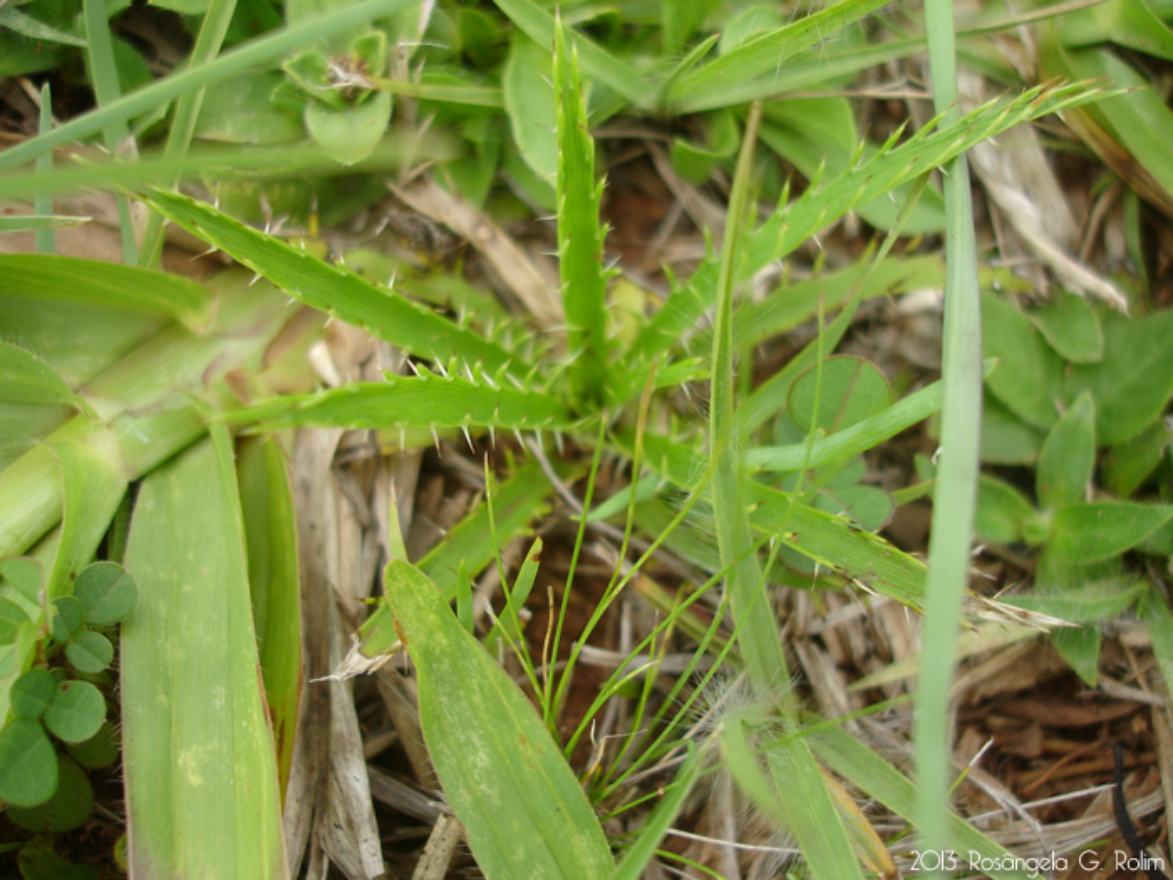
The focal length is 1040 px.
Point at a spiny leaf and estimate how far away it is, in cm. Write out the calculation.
Pixel: (578, 230)
Opposite edges: (562, 29), (592, 398)
Span in pixels = sqrt((592 - 562)^2 + (398 - 29)^2) = 370 px
Actual span: about 4.4 cm
Distance = focal length * actual span / span in pixels = 1040 * 4.4 / 370 = 12.4 cm
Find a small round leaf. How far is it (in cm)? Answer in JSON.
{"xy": [59, 803], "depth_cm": 12.2}
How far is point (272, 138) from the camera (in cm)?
14.3
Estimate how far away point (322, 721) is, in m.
0.133
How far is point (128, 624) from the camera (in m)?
0.117
